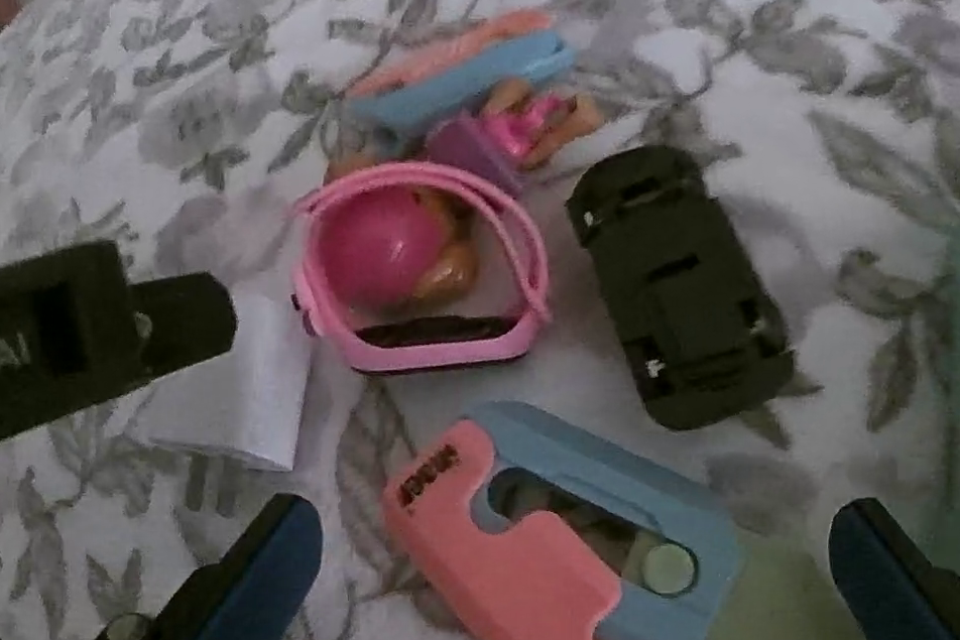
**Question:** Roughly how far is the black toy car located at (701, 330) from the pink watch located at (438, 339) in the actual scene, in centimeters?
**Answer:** 6.2 centimeters

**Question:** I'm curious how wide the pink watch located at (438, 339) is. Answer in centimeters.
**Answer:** 6.1 centimeters

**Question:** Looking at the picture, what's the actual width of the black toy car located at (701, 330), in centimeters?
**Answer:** 3.4 centimeters

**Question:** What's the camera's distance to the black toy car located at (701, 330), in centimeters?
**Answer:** 13.1 centimeters

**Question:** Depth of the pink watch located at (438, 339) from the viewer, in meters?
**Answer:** 0.147 meters

